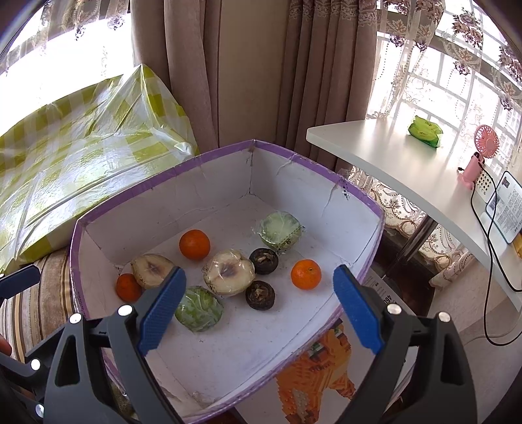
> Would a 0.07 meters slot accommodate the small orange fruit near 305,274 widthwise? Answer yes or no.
yes
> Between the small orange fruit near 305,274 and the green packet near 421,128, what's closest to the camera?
the small orange fruit
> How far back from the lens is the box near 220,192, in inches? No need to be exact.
13 inches
